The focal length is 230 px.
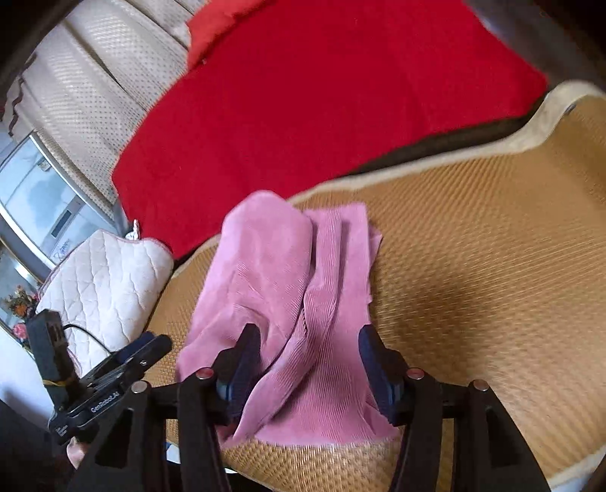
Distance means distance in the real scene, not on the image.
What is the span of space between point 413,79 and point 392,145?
13.4cm

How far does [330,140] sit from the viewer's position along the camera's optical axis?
38.3 centimetres

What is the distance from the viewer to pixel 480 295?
0.171 metres

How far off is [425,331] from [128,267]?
0.792 metres

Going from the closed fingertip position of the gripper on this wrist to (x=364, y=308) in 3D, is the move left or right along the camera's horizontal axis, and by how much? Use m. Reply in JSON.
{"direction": "right", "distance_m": 0.055}

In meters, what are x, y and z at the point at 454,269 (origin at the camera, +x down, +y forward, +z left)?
(0.006, 0.202, -0.151)

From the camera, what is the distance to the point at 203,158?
0.503m

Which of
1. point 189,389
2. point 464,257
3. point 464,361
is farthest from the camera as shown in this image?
point 464,257

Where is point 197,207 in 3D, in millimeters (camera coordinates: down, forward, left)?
(-153, 573, 293)

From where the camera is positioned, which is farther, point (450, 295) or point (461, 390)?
point (450, 295)

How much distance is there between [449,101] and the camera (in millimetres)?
259

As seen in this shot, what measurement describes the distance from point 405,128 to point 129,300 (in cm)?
77.2

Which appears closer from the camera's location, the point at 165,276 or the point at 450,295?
the point at 450,295

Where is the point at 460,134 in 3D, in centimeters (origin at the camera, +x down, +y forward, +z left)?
(-21.3, 27.8, -25.7)

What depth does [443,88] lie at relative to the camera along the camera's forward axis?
0.252 meters

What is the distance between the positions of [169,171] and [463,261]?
0.719m

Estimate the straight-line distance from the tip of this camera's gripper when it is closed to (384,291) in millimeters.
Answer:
133

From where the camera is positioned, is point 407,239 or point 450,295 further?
point 407,239

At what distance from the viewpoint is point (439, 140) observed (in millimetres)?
300

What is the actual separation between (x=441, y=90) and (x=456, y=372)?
15.92 inches

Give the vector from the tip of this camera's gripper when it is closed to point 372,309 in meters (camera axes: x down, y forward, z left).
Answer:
(0.010, 0.099, -0.067)

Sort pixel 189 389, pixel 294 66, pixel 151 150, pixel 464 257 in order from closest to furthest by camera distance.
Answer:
pixel 189 389, pixel 464 257, pixel 294 66, pixel 151 150

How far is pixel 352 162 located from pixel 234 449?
482 millimetres

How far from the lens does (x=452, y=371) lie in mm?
150

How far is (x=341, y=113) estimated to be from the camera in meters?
0.351

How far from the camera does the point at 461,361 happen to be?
15.0 cm

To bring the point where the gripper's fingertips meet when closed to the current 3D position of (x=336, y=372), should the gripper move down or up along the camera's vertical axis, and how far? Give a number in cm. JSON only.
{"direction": "down", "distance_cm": 5.3}
